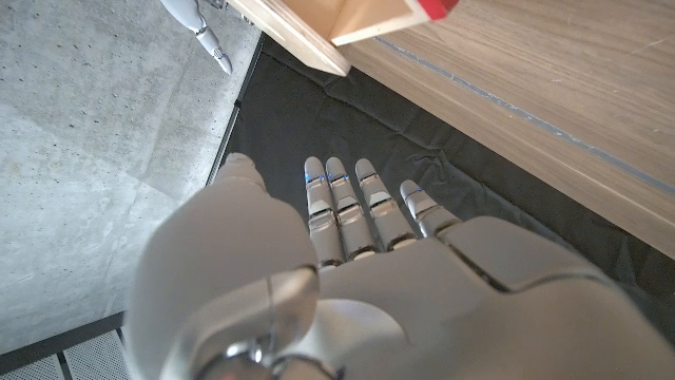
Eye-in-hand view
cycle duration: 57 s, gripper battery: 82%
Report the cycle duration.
The cycle duration is 57 s.
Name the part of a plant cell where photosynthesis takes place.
The chloroplast
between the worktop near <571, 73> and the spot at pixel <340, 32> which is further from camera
the worktop near <571, 73>
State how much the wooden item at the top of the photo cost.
Can't tell from the photo
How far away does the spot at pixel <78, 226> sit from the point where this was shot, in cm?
89.9cm
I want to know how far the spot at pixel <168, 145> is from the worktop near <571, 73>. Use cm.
116.5cm
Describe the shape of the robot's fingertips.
The fingertips are rounded and slightly tapered.
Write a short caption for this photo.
Robot hand reaching beside a wooden surface
